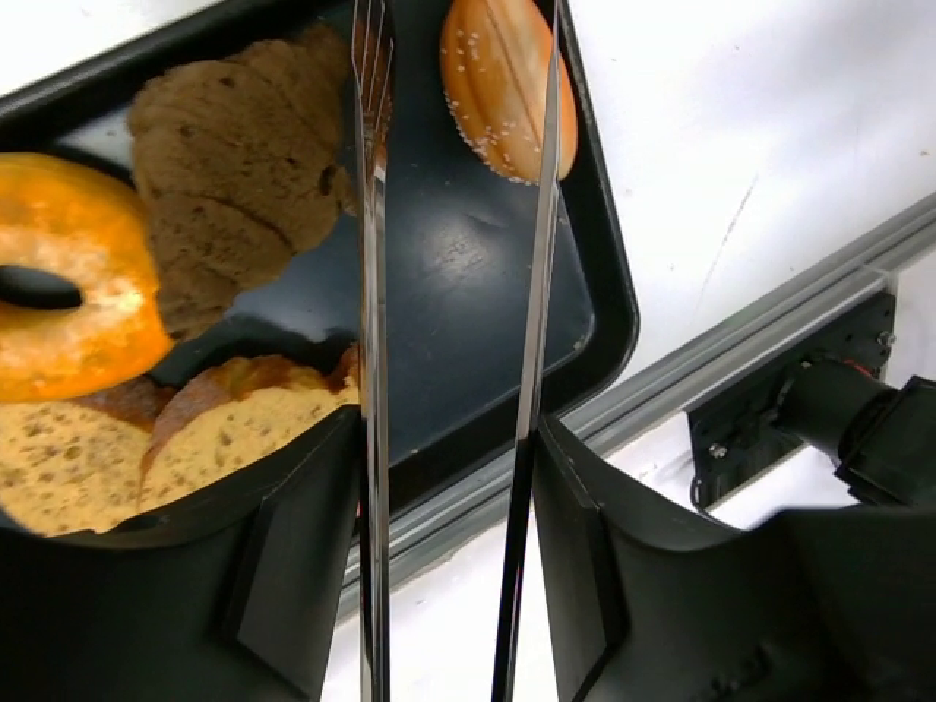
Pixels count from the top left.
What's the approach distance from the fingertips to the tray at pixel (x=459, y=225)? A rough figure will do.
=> Approximately 14 cm.
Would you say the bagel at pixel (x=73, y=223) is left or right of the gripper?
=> Left.
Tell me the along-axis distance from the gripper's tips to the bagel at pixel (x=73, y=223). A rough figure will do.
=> Approximately 7 cm.
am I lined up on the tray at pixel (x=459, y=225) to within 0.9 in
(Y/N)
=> N.
